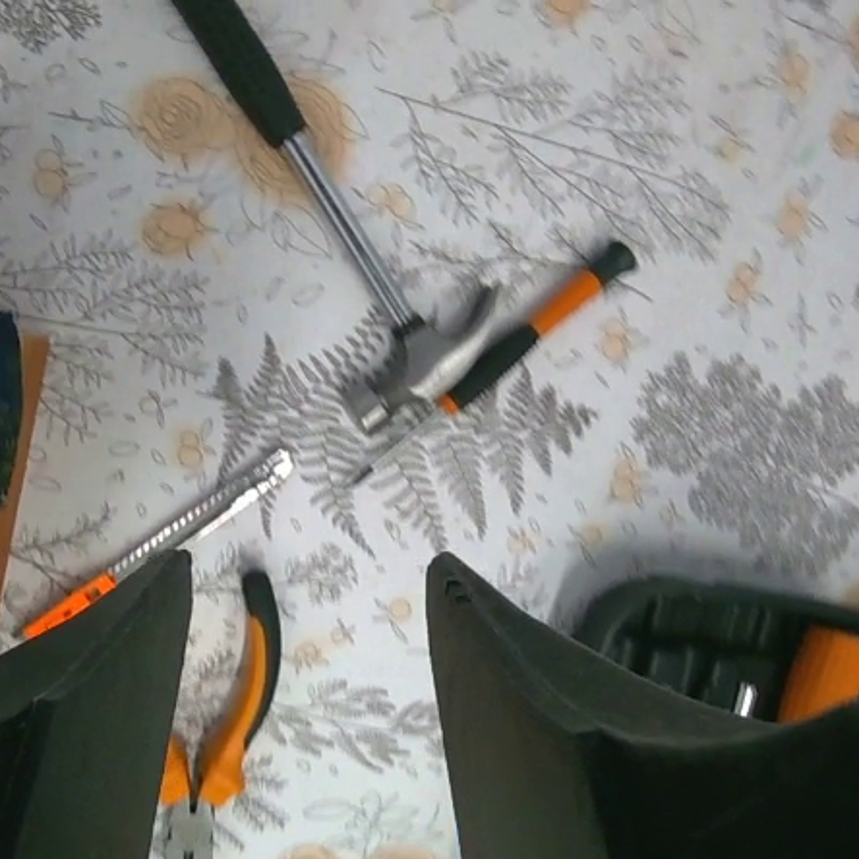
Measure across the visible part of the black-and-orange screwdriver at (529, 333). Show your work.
Physical size ≈ 14.3 cm
Edges: (347, 485), (630, 250)
Size in pixels = sqrt((630 - 347)^2 + (485 - 250)^2) = 368 px
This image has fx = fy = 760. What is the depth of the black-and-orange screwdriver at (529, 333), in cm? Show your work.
Distance = focal length * physical size / size in pixels = 760 * 14.3 / 368 = 29.5 cm
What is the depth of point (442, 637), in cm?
13.4
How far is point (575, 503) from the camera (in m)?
0.316
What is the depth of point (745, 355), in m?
0.319
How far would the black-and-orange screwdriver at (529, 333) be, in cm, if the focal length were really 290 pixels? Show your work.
Distance = focal length * physical size / size in pixels = 290 * 14.3 / 368 = 11.3 cm
